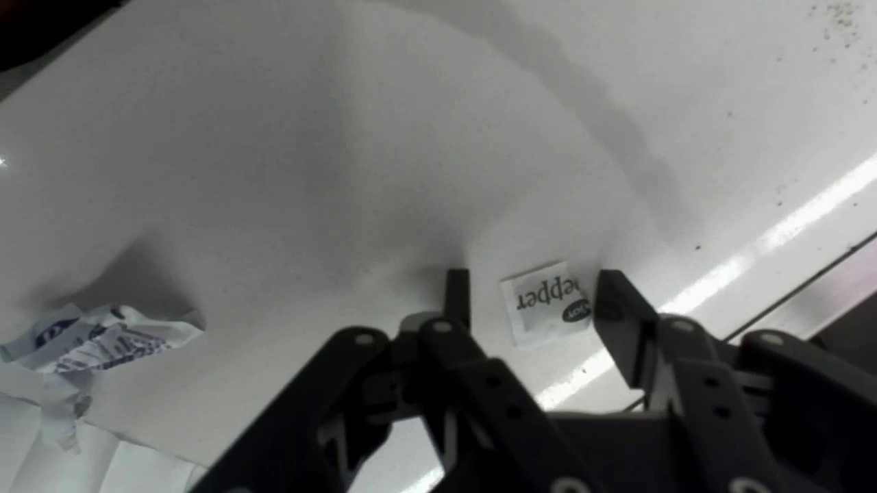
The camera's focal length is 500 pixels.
If I'm looking through this camera, how far away is the small white pepper packet in cm? No need to be exact.
Roughly 17 centimetres.

Edge to edge, how wide is the small white pepper packet in cm? No need to be exact.
Roughly 3 centimetres.

